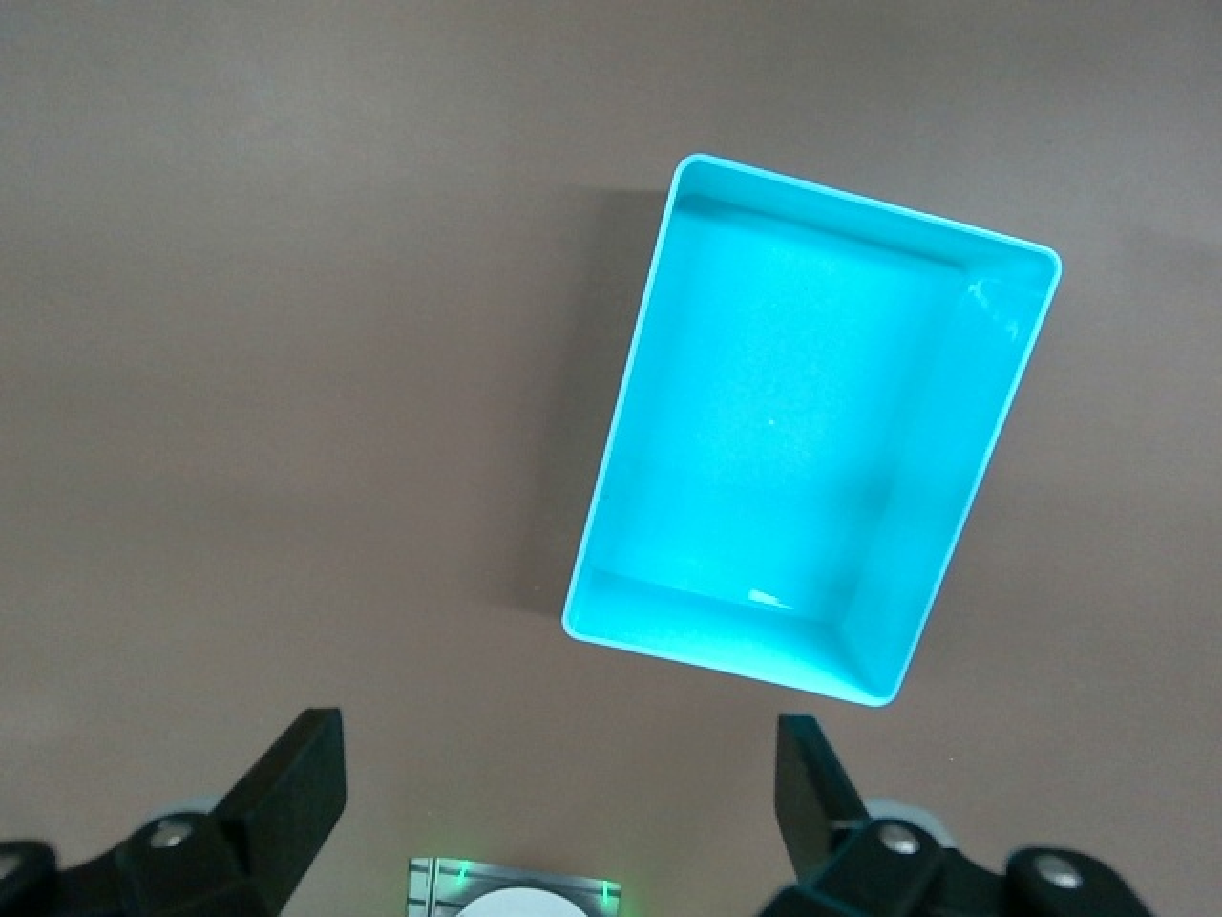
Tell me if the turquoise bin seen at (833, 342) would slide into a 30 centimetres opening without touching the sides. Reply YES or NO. YES.
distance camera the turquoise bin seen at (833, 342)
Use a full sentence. Along the camera's viewing axis, the turquoise bin seen at (833, 342) is 21.6 inches out.
